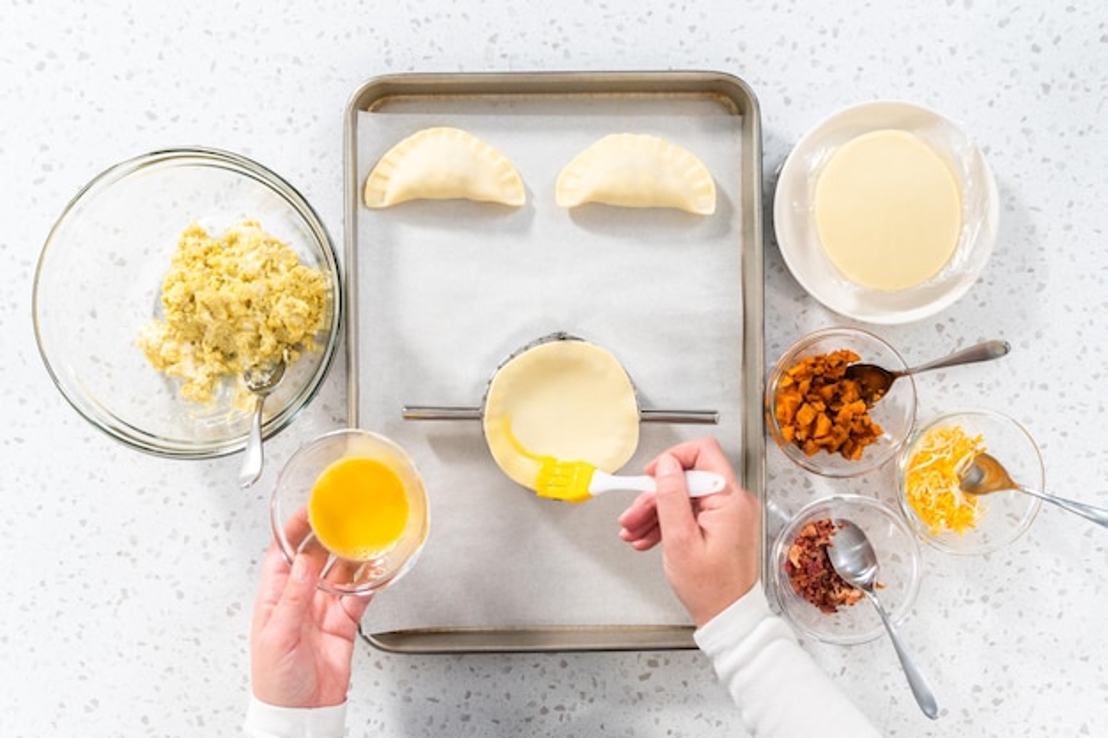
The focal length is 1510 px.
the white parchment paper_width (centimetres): 30.9
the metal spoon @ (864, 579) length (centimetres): 17.4
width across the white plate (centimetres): 17.6
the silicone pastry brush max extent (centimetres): 14.4
